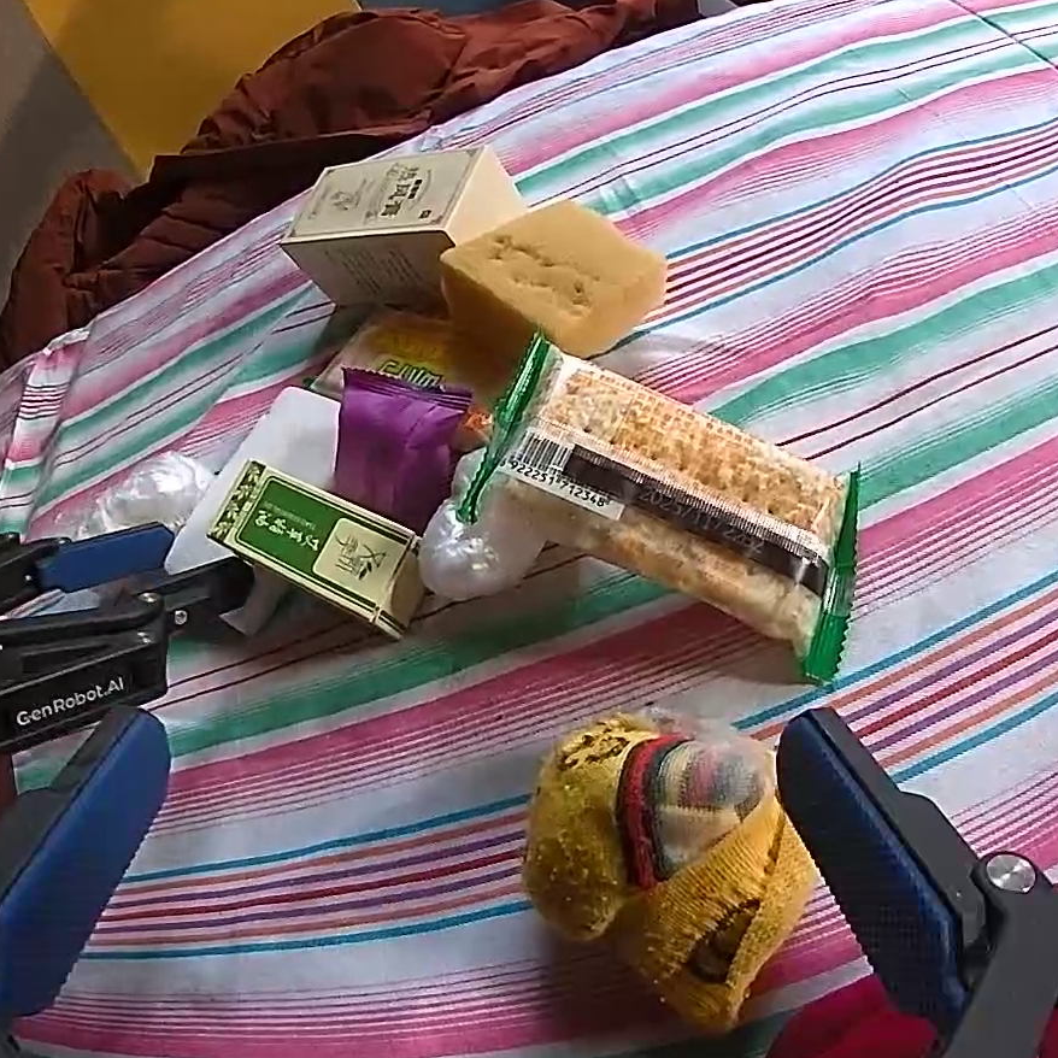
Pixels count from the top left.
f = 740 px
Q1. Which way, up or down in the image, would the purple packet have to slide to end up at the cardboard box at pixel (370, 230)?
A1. up

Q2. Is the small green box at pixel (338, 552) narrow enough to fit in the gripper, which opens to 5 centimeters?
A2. yes

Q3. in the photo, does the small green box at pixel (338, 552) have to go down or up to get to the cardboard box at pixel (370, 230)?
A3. up

